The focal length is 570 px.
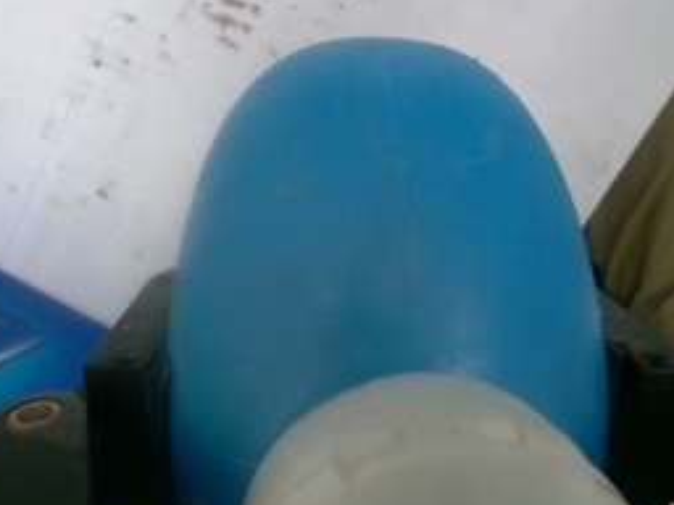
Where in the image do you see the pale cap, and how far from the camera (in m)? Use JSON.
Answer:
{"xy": [448, 490], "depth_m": 0.051}

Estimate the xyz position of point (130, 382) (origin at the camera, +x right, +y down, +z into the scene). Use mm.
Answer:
(-27, 17, 74)

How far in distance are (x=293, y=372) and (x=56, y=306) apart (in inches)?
12.60

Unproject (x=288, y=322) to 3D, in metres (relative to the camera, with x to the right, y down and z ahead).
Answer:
(-0.006, 0.009, 0.074)

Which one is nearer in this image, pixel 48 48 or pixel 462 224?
pixel 462 224

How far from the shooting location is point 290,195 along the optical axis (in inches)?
3.10

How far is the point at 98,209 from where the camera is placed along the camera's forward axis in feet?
1.127

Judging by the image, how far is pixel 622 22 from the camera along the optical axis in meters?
0.321

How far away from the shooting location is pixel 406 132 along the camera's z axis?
0.082 m

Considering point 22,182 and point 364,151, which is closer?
point 364,151

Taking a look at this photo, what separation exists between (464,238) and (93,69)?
12.51 inches

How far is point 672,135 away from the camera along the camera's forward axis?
424 mm

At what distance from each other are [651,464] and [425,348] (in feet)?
0.125

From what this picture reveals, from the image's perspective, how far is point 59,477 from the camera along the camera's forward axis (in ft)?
0.192

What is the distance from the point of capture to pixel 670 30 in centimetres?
32.1

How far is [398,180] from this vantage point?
78mm
